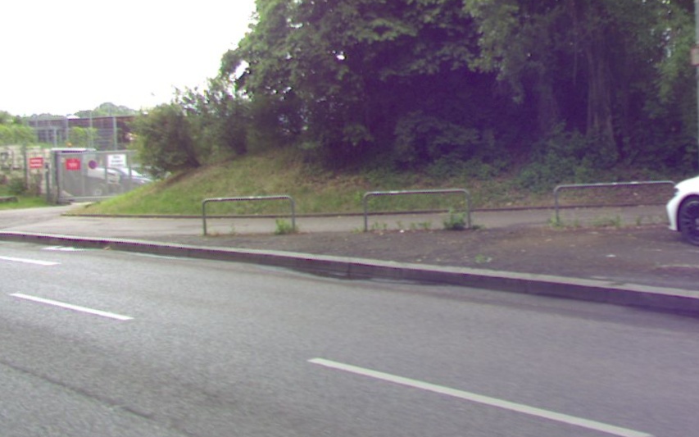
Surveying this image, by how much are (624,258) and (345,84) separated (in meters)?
10.5

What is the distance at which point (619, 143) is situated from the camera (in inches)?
710

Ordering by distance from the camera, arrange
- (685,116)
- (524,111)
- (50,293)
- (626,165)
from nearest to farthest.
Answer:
(50,293), (685,116), (626,165), (524,111)

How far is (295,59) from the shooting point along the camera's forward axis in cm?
1936

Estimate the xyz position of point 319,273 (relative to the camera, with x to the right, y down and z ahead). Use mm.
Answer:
(-394, 762, 12179)

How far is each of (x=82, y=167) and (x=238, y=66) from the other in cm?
1468

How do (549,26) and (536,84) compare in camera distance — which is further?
(536,84)

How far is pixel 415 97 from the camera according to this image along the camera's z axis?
20207mm

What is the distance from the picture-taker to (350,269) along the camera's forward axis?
38.3ft

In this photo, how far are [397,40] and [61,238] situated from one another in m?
8.37

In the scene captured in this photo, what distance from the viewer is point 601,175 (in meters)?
17.6

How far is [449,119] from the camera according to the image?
20.0 metres

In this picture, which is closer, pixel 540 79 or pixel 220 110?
pixel 540 79

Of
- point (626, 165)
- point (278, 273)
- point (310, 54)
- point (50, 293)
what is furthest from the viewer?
point (310, 54)

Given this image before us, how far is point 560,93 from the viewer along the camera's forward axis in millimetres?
18660

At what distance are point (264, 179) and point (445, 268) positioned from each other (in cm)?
1160

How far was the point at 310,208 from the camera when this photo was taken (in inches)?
761

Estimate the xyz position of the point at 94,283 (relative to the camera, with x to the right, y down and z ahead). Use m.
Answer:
(-3.44, 0.84, 12.27)

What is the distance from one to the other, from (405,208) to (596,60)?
5437 mm

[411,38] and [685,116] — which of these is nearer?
[685,116]

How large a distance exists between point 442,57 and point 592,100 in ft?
12.2

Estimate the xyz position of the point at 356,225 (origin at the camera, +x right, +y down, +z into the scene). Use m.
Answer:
(0.18, 0.12, 16.74)

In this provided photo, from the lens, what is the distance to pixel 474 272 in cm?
999
